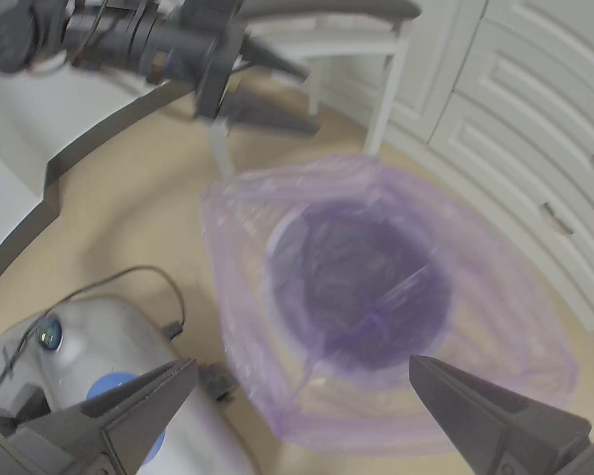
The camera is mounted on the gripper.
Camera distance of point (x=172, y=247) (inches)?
21.3 in
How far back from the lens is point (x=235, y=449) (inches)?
6.8 in
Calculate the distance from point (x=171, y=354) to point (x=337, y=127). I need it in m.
0.796 m
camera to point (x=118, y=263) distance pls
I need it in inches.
20.5 in
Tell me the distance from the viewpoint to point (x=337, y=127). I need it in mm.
759 mm
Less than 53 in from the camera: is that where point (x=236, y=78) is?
yes
